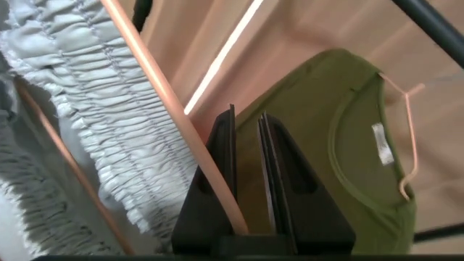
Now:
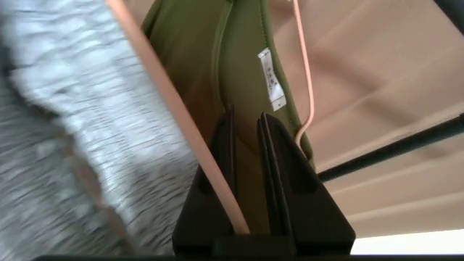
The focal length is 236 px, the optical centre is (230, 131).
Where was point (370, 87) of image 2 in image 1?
[450, 170]
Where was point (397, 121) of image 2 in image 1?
out of view
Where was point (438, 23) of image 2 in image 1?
out of view
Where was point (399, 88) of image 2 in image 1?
out of view
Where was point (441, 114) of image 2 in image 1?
out of view
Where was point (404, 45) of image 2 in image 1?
out of view
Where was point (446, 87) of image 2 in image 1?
out of view
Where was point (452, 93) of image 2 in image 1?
out of view
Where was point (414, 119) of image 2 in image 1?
out of view
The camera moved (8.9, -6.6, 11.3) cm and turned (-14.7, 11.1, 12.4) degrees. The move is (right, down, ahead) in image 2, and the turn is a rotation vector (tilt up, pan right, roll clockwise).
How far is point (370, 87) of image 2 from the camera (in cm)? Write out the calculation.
In image 1: (450, 170)
Lens distortion: small
Corrected for the turn = (450, 170) rotated by (14.7, -11.1, -12.4) degrees = (376, 71)
Parallax in y = 71 − 87 = -16 px
Pixels from centre = 71 − 131 = -60 px
Depth = (focal length × move down − pixels from centre × move ahead) / parallax = (236 × (-6.6) − (-60) × 11.3) / (-16) = (-1557.6 − (-678)) / (-16) = -879.6 / (-16) = 55.0 cm
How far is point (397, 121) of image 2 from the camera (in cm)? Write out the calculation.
In image 1: out of view, so can't triangulate
Depth by eye ≈ 62.0 cm
